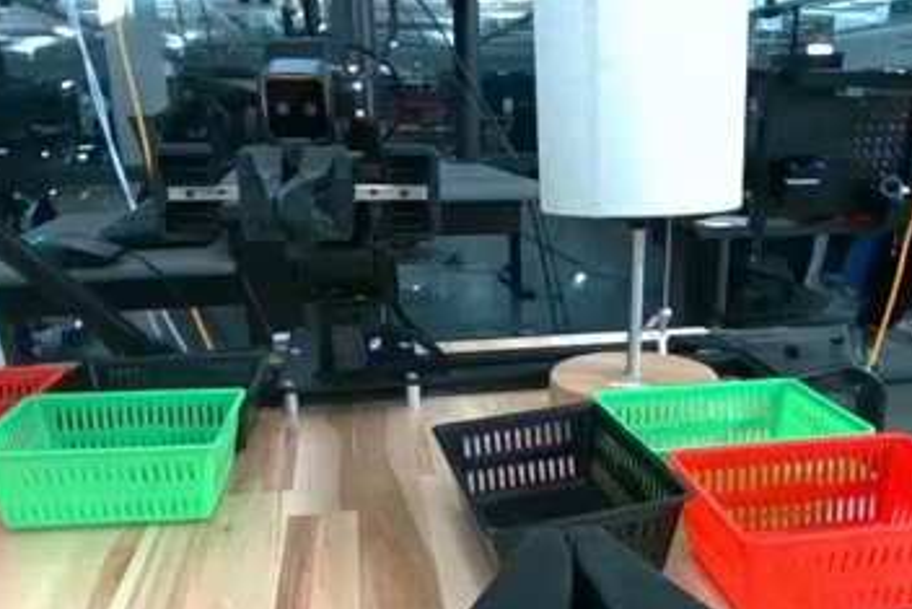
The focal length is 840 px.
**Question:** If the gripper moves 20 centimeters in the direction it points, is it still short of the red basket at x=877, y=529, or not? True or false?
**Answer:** True

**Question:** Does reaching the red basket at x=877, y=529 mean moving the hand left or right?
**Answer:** right

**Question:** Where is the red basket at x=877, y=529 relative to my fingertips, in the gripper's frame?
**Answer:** Right by 16.4 centimeters; down by 12.6 centimeters; forward by 24.4 centimeters

